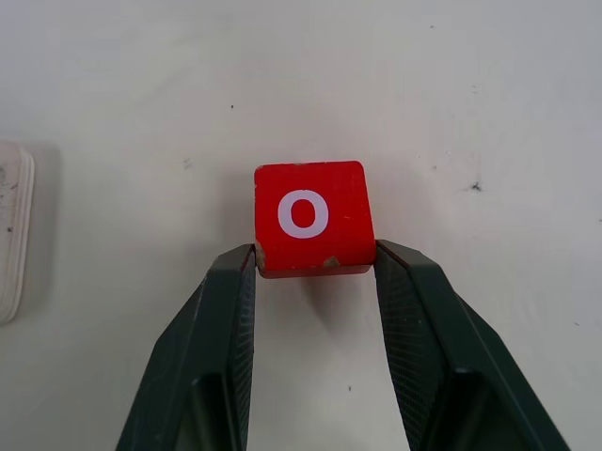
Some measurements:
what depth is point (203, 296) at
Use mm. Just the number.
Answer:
71
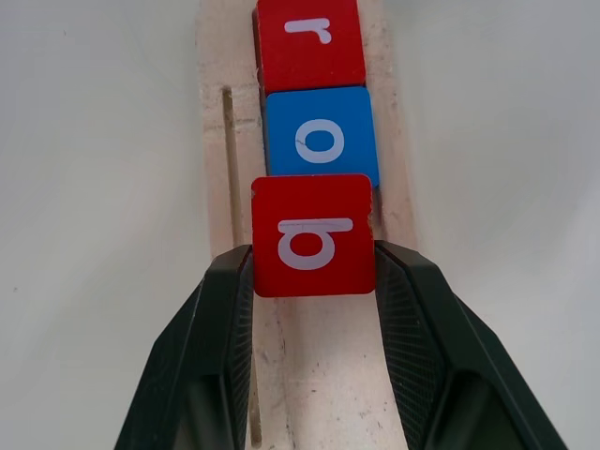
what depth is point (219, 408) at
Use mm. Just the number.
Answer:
61
